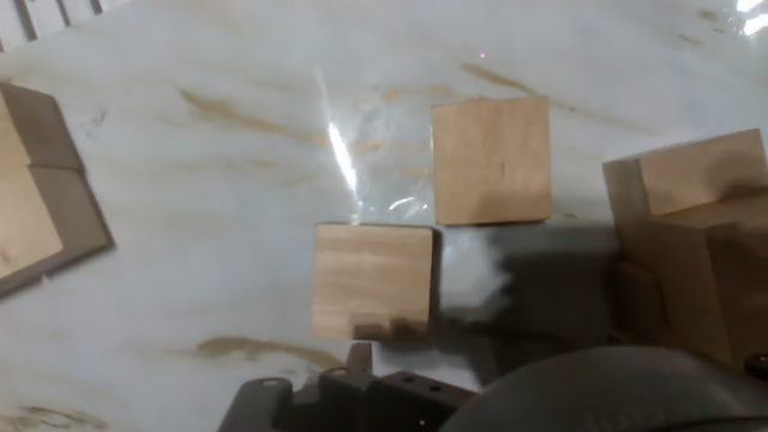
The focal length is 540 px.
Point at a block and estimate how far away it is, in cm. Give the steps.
Pixel: (489, 132)
Endpoints: (489, 100), (494, 223)
Apparent size = √((494 − 489)² + (223 − 100)²) = 123 px
Real size ≈ 6.0 cm
Distance from the camera = focal length × real size ÷ apparent size = 540 × 6.0 ÷ 123 = 26.3 cm
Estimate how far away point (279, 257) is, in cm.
33.5
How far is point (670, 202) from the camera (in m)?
0.261
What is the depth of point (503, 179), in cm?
26.8
